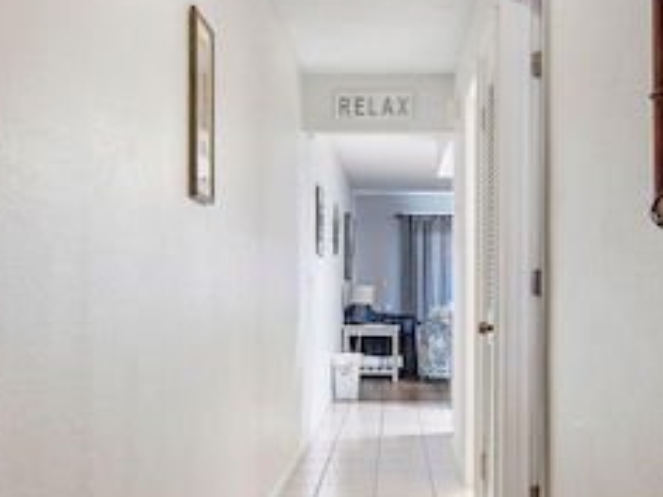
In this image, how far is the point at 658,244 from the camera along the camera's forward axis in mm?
1312

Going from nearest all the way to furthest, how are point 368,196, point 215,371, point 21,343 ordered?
point 21,343
point 215,371
point 368,196

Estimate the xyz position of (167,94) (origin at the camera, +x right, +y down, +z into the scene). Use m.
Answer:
(-0.41, -0.39, 2.42)

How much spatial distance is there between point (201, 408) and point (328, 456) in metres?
2.98

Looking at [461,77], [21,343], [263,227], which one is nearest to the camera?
[21,343]

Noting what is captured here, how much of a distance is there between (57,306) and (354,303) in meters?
9.14

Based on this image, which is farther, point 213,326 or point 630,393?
point 213,326

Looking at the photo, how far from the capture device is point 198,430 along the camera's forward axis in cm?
281

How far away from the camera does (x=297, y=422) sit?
5505 millimetres

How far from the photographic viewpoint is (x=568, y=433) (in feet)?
6.51

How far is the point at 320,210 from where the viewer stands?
7.03 meters

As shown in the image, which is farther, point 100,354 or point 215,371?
point 215,371

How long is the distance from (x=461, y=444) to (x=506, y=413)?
2.09 metres

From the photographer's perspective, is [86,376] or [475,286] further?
[475,286]

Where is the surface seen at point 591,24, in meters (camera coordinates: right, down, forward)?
(0.49, -0.42, 1.75)

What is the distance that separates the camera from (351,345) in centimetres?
1035

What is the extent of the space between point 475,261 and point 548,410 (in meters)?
2.34

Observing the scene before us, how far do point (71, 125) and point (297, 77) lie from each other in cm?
400

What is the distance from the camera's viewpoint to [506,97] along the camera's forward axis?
123 inches

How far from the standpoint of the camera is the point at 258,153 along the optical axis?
4051 mm

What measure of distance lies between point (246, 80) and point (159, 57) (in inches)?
56.4

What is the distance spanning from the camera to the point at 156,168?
2303mm

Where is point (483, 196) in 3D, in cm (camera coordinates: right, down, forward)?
(67, -23, 411)
